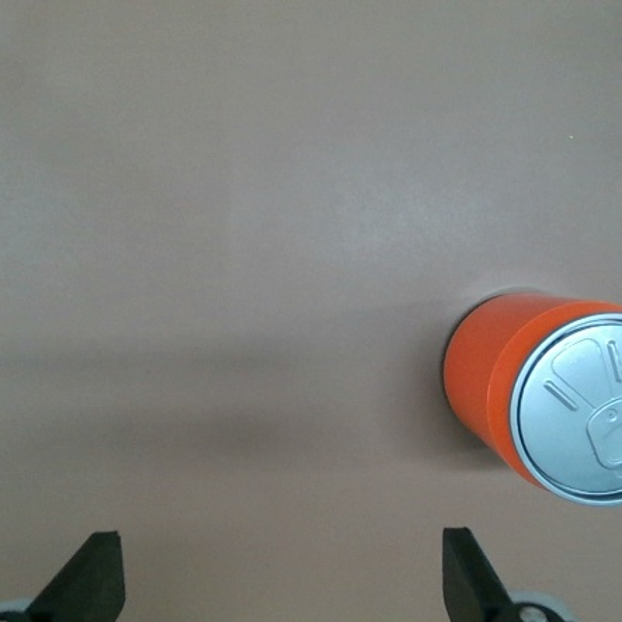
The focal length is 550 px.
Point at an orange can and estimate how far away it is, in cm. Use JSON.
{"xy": [583, 392], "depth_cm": 44.3}
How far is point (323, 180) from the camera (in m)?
0.62
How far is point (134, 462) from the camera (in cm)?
66.3
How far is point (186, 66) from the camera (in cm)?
59.9
